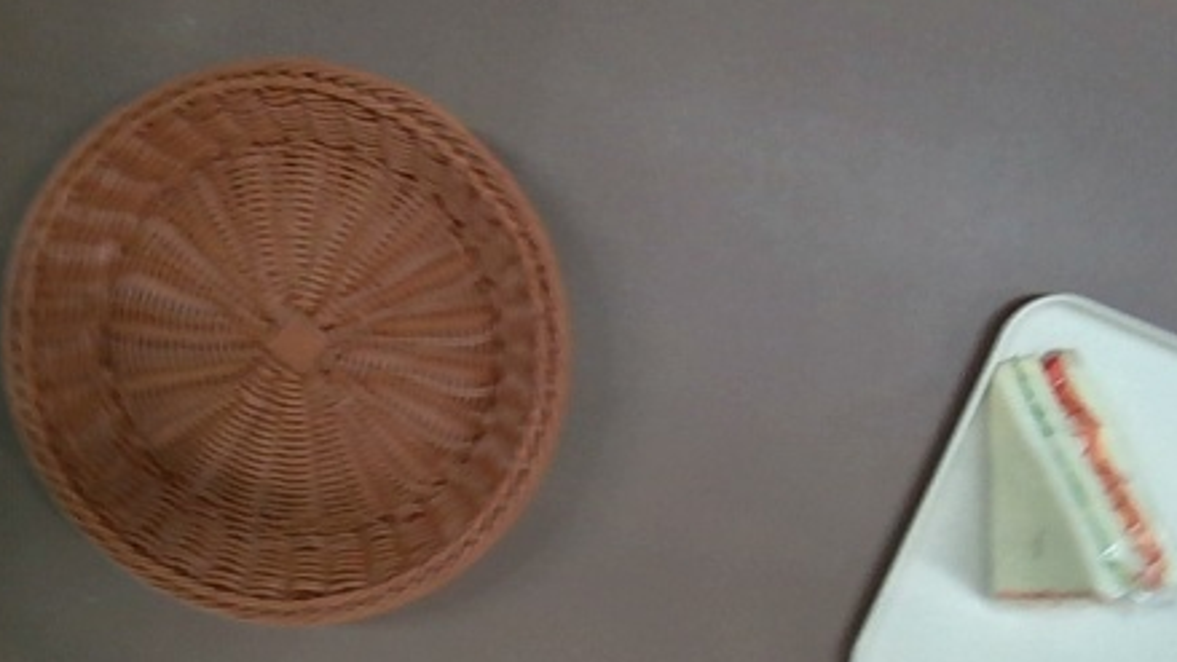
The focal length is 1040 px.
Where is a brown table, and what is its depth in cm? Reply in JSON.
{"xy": [786, 28], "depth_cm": 55.8}
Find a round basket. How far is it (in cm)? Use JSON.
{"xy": [290, 341], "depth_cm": 56.3}
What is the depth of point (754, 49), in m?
0.56
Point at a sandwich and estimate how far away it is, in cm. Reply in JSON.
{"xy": [1068, 483], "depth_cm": 57.1}
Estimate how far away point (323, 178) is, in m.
0.55
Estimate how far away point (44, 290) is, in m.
0.53
